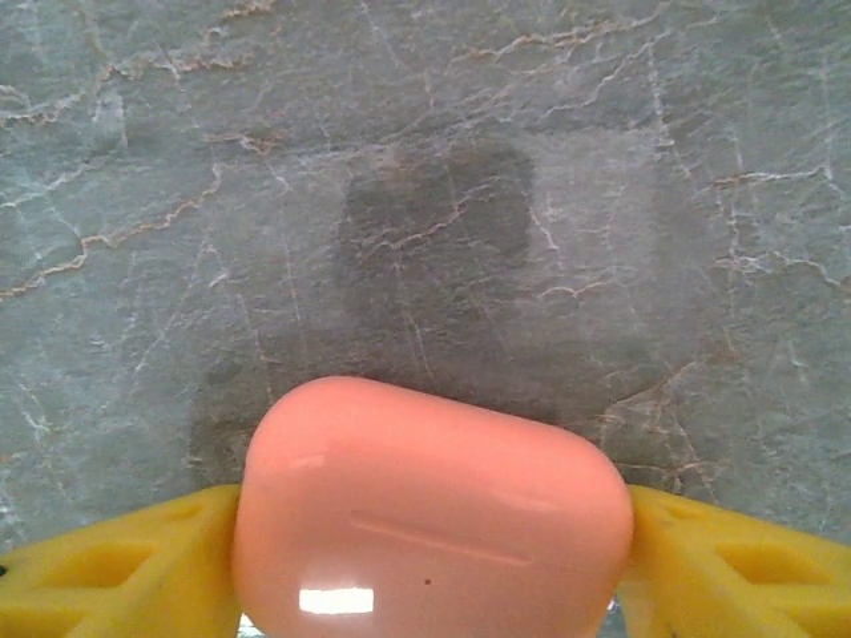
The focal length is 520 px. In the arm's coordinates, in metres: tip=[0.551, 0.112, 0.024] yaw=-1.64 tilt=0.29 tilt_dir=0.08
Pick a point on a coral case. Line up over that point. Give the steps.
Coral case: pixel (432, 512)
Where the gripper would land: (432, 510)
Error right in the image ≈ 0.000 m
Error up in the image ≈ 0.011 m
Image right, in the arm's axes = (cos(yaw), sin(yaw)) = (cos(-1.64), sin(-1.64)) = (-0.069, -0.998)
Image up, in the arm's axes = (-sin(yaw), cos(yaw)) = (0.998, -0.069)
Move = error right * image right + error up * image up = 0.000 * (-0.069, -0.998) + 0.011 * (0.998, -0.069) = (0.011, -0.001) m
Goal = tip + move = (0.551, 0.112) + (0.011, -0.001) = (0.562, 0.111) m
Distance to move = sqrt(0.011^2 + (-0.001)^2) = 0.011 m
Lined up already (within 0.02 m)? 0.011 < 0.02, so yes
